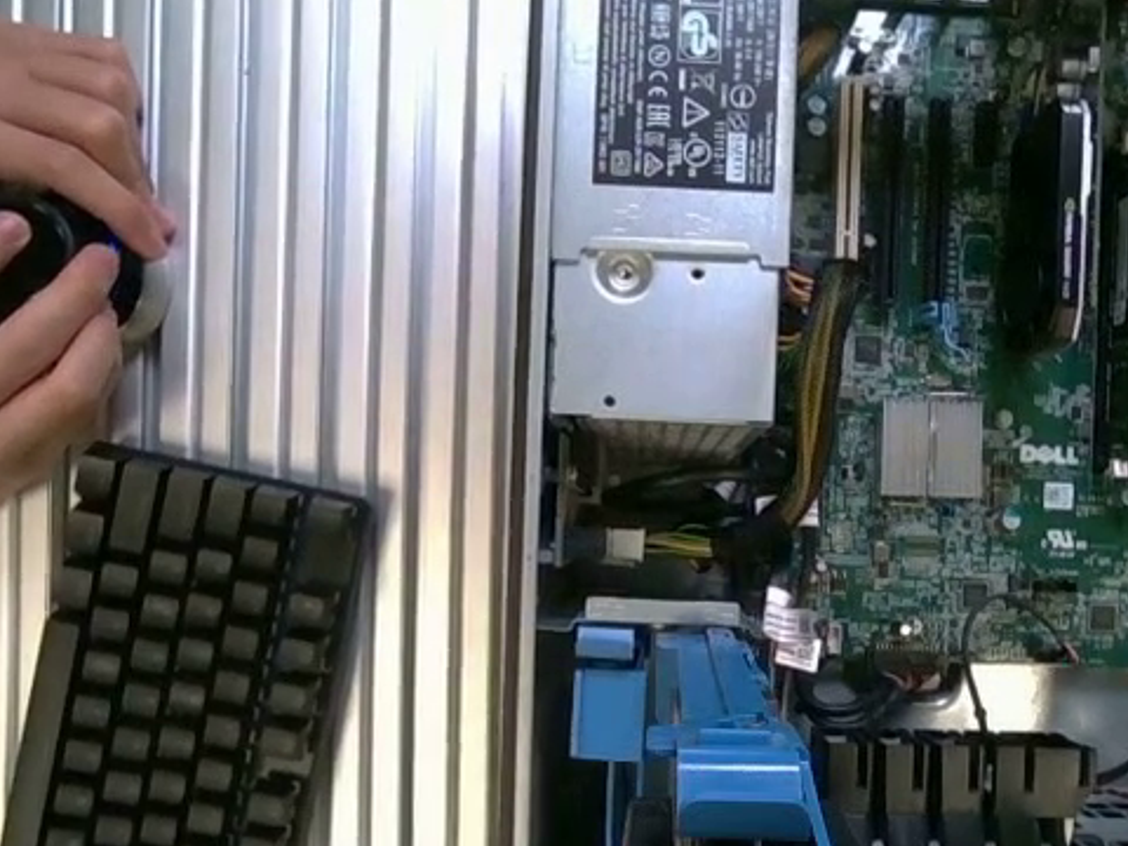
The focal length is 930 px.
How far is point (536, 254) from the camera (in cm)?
25.4
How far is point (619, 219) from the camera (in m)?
0.256
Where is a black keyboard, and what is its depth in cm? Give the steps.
Location: (205, 583)
Endpoints: (16, 769), (292, 826)
Apparent size = √((292 - 16)² + (826 - 769)²) = 282 px
Physical size ≈ 12.1 cm
Depth = focal length × physical size / apparent size = 930 × 12.1 / 282 = 39.9 cm
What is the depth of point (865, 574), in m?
0.408
